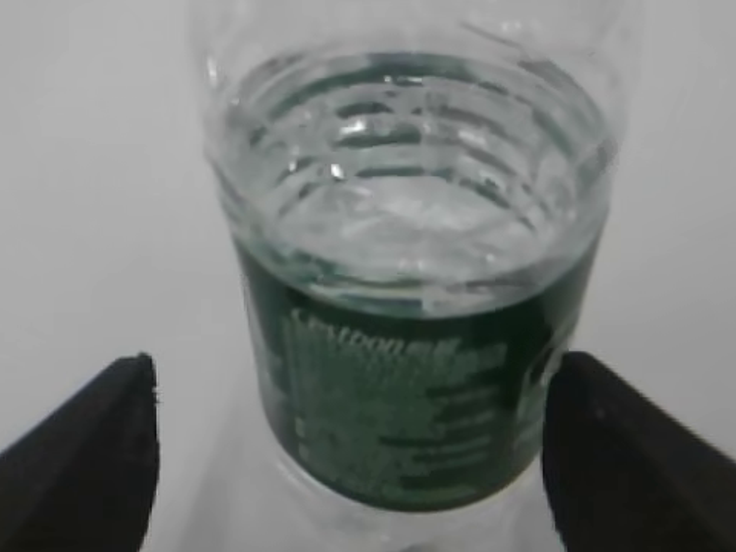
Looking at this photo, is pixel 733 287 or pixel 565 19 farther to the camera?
pixel 565 19

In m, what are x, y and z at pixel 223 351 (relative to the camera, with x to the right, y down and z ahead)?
(-0.037, 0.019, 0.192)

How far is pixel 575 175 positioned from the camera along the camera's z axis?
22.7cm

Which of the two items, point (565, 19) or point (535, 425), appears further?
point (565, 19)

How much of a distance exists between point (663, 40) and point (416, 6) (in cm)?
9.5

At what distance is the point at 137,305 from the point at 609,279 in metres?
0.127

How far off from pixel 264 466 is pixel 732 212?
15.0 centimetres

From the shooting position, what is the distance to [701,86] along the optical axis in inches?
10.24

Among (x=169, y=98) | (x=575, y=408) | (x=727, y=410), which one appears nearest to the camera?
(x=575, y=408)

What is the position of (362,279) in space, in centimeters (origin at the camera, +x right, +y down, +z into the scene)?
(-0.1, 0.0, 9.7)

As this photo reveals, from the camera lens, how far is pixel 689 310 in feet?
0.651

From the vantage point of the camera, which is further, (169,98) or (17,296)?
(169,98)

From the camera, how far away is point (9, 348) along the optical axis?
0.194 metres

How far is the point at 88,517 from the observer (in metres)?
0.091

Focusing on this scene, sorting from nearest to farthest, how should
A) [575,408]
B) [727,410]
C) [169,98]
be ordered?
[575,408] → [727,410] → [169,98]

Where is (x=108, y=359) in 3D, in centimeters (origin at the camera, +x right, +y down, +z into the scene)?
(-6.6, 2.1, 19.1)

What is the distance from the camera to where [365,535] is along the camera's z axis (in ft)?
0.495

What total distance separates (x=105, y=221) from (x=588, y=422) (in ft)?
0.541

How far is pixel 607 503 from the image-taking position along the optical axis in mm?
98

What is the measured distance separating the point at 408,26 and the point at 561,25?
0.059m

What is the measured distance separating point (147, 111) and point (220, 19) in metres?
0.062

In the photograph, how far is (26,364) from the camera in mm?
191

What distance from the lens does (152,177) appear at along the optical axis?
23.5 cm
